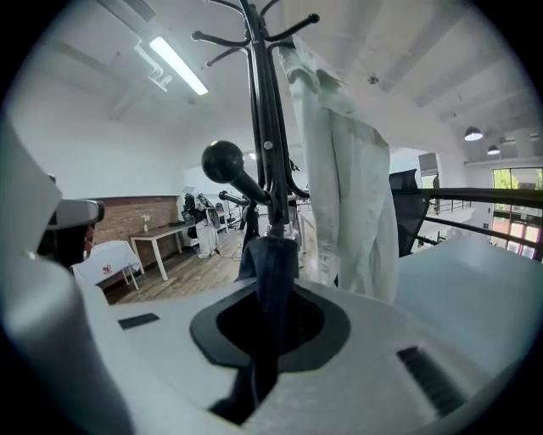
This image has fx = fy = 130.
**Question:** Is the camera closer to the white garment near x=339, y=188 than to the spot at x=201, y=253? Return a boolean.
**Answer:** true

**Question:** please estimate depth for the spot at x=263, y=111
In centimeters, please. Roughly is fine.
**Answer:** Approximately 16 cm.

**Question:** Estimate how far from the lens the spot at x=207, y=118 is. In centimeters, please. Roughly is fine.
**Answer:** I'd say 251 cm.

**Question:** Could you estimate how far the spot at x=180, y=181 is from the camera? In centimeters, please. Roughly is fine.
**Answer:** Maybe 279 cm.

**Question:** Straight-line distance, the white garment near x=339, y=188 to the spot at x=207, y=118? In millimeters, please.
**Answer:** Close to 3698 mm.

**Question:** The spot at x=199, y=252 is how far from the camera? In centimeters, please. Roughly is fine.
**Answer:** About 268 cm from the camera.

